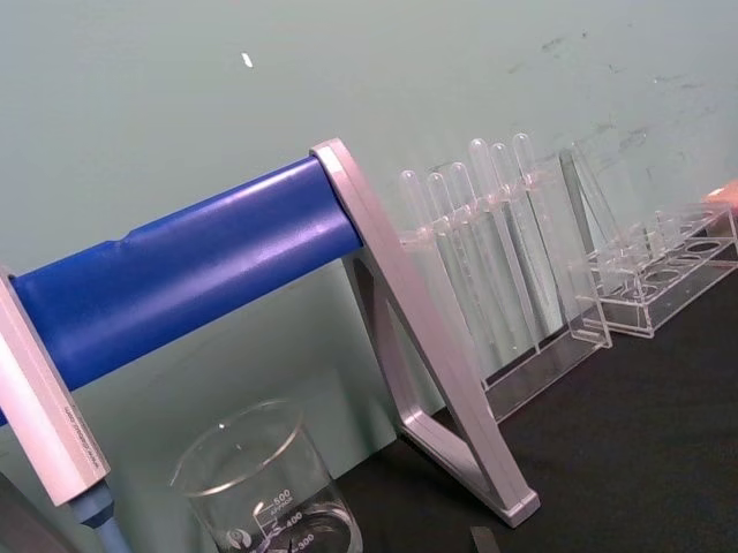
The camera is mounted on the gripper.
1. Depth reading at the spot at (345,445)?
48.0 cm.
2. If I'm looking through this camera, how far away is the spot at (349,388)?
47.9 cm.
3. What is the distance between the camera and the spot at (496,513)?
34.2 cm.
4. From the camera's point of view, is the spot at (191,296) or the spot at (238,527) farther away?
The spot at (238,527).
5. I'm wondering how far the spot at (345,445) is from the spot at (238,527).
18.8 cm.
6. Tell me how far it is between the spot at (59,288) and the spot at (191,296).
6.6 cm.
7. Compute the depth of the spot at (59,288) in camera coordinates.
23.7 cm.
